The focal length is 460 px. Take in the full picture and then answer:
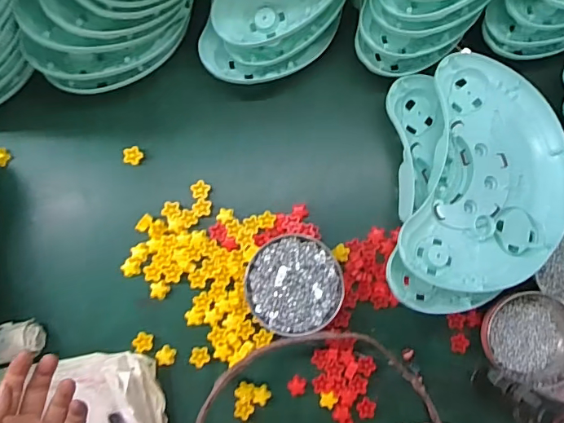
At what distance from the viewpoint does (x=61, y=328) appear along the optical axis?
0.69 meters

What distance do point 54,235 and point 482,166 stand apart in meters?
0.62

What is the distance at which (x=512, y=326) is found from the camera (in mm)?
614

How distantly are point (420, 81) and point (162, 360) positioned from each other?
54.8 centimetres

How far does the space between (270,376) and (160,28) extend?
508 millimetres

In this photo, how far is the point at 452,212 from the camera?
613 mm

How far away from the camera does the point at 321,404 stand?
661 mm

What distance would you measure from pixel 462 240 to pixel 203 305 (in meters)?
0.37

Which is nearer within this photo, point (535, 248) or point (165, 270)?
point (535, 248)

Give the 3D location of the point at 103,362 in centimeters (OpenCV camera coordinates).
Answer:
(-23.7, 20.2, 65.5)

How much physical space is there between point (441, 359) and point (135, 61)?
1.974 ft

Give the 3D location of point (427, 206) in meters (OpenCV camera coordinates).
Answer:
(0.193, -0.006, 0.599)

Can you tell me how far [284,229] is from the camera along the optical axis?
67.5cm

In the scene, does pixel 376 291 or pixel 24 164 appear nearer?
pixel 376 291

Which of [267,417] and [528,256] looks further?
[267,417]

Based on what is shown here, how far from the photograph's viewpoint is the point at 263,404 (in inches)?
26.26

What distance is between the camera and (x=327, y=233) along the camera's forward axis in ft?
2.25

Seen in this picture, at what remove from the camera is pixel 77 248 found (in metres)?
0.70

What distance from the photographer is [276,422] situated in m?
0.67

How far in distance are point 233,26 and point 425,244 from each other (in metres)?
0.38

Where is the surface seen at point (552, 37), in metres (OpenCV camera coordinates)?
(0.387, -0.249, 0.624)
